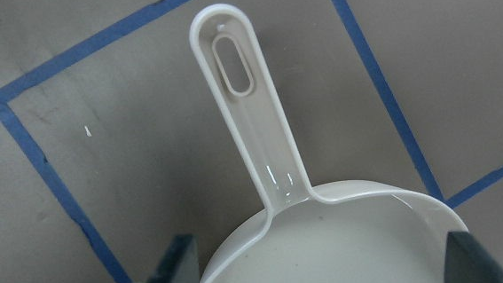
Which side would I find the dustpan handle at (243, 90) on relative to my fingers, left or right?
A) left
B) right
A)
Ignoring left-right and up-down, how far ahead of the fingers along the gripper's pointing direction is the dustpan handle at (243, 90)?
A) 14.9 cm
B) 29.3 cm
A)
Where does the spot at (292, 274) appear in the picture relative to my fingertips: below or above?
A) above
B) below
B)
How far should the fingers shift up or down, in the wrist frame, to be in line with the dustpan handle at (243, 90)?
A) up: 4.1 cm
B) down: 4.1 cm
A)
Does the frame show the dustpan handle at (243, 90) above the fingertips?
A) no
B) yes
B)
